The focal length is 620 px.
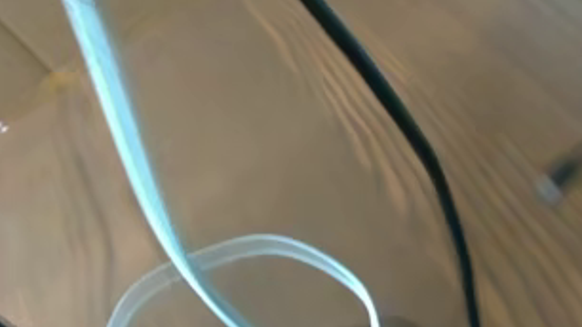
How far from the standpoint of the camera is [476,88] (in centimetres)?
48.7

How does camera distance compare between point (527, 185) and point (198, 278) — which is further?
point (198, 278)

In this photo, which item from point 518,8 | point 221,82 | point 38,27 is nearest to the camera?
point 518,8

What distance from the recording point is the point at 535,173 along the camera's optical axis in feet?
1.348

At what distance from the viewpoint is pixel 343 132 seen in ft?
1.736

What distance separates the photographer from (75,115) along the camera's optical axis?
77.2 cm

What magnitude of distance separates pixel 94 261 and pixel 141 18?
374mm

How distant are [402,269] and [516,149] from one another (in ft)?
0.393

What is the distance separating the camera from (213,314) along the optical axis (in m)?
0.469

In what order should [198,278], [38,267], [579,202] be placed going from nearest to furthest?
1. [579,202]
2. [198,278]
3. [38,267]

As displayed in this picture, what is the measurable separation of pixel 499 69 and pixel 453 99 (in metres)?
0.044

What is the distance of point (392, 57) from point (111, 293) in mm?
323

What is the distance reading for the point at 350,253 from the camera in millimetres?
443

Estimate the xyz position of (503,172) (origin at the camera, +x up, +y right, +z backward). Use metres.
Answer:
(-0.006, 0.149, -0.424)

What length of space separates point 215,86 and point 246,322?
0.297 m

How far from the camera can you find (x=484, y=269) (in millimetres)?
384

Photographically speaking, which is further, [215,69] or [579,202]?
[215,69]

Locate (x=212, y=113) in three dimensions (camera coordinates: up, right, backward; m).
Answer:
(0.049, -0.077, -0.639)

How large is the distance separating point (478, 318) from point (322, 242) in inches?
5.45

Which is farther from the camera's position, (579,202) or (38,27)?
(38,27)

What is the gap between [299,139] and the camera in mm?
550

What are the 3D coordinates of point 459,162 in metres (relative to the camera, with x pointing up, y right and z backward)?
(0.001, 0.125, -0.449)

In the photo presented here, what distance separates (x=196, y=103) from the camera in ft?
2.174
